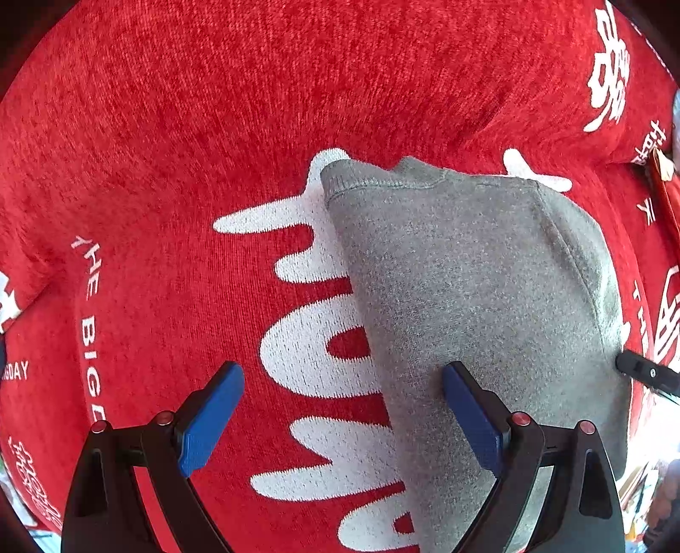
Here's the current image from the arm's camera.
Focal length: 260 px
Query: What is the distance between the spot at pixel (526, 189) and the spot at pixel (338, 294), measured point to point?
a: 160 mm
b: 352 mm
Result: a
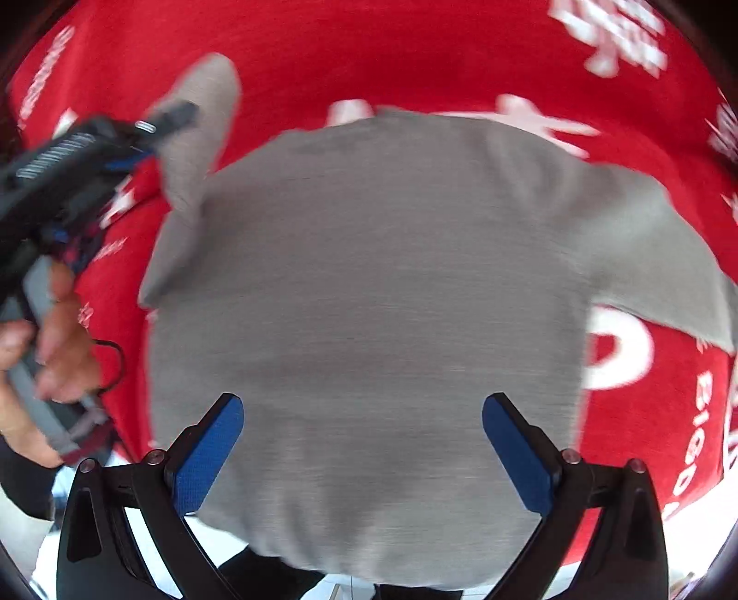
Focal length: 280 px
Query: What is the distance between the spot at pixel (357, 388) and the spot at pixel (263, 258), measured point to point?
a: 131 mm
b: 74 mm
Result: a
